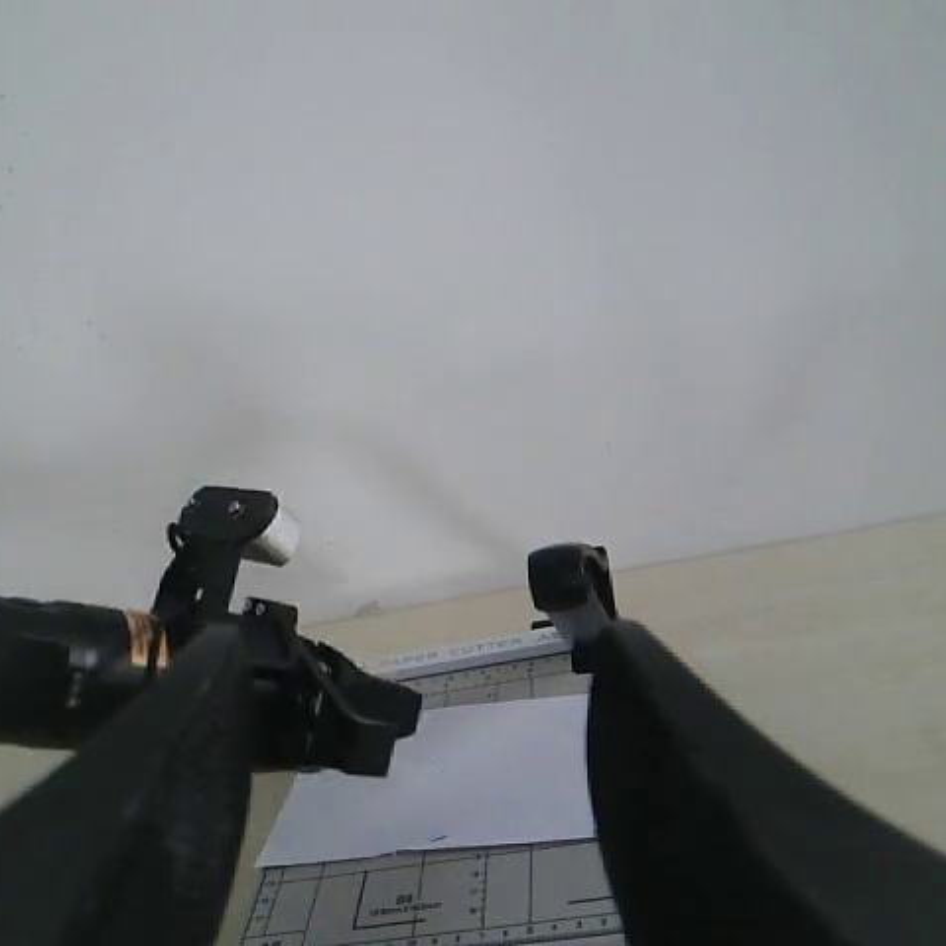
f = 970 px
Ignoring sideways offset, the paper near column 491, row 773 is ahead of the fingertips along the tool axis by thirty-one centimetres.
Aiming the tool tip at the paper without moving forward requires four centimetres to the right and twenty-seven centimetres down.
